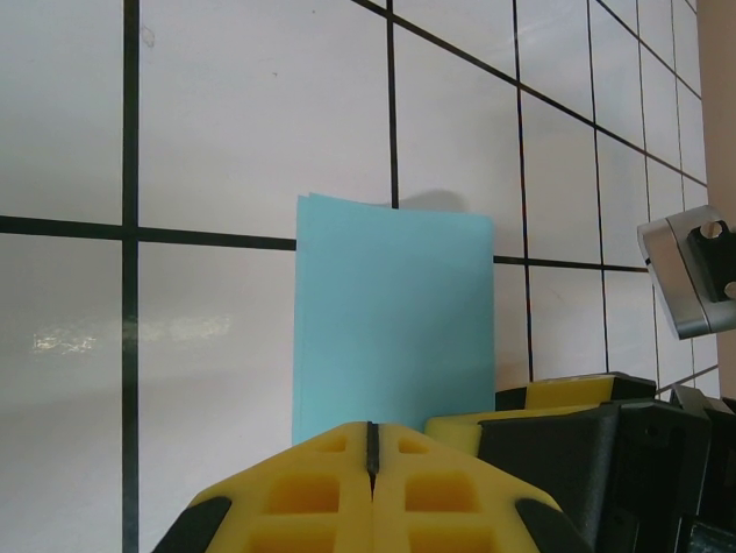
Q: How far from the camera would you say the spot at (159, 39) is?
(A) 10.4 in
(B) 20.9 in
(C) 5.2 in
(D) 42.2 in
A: C
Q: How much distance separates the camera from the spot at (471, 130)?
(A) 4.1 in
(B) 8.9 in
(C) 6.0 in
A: B
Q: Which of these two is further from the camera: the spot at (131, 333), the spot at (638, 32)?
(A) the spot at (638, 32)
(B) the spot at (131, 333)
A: A
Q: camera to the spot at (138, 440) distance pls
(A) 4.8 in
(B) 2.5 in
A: A
